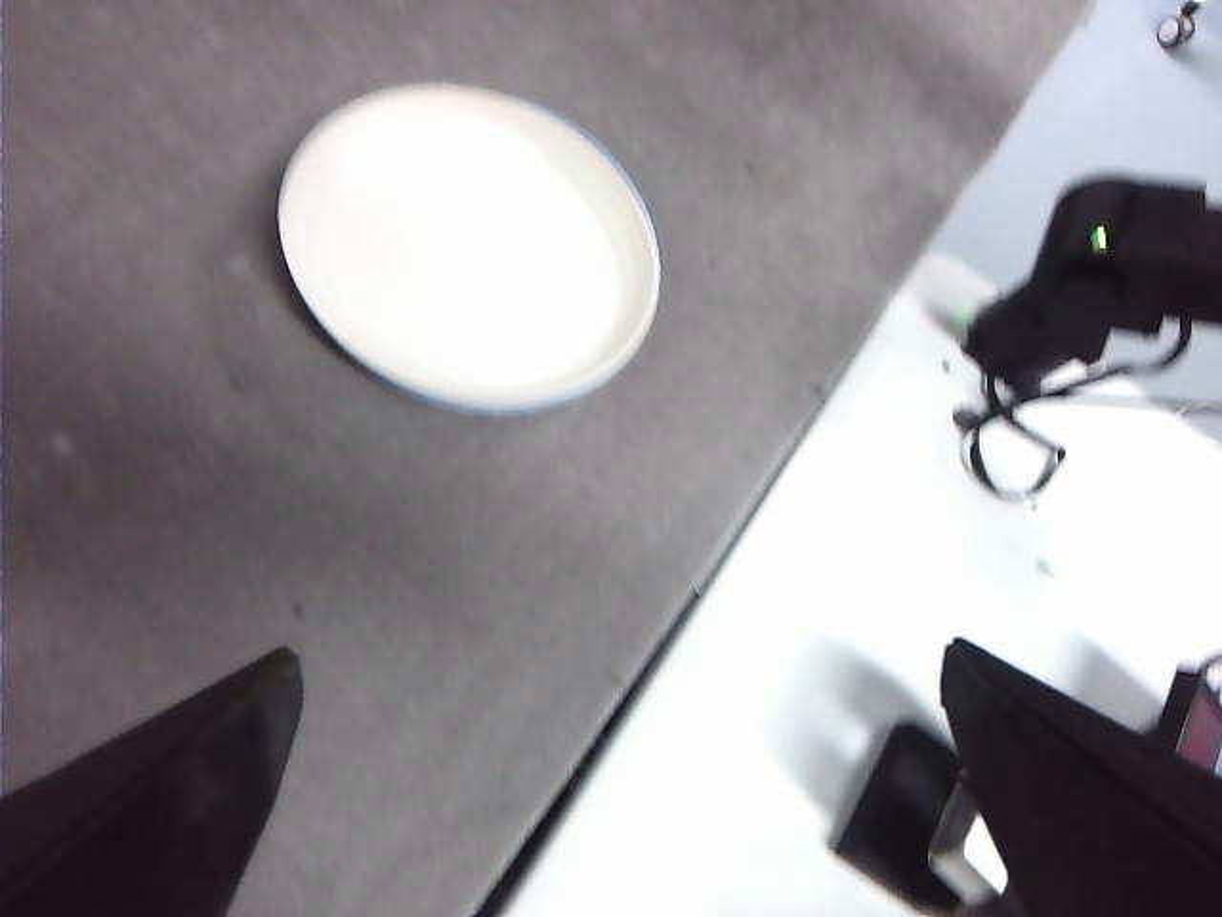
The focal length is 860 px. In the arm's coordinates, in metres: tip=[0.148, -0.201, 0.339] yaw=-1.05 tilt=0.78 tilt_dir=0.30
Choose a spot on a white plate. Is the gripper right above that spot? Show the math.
White plate: at (470, 241)
Where the gripper would land: (484, 777)
Error right in the image ≈ -0.027 m
Error up in the image ≈ 0.287 m
Image right, in the arm's axes = (cos(yaw), sin(yaw)) = (cos(-1.05), sin(-1.05)) = (0.498, -0.867)
Image up, in the arm's axes = (-sin(yaw), cos(yaw)) = (0.867, 0.498)
Move = error right × image right + error up × image up = -0.027 × (0.498, -0.867) + 0.287 × (0.867, 0.498) = (0.235, 0.166) m
New position = tip + move = (0.148, -0.201) + (0.235, 0.166) = (0.383, -0.035) m
Length of the move = √(0.235² + 0.166²) = 0.288 m
Lined up (within 0.02 m)? 0.288 ≥ 0.02, so no
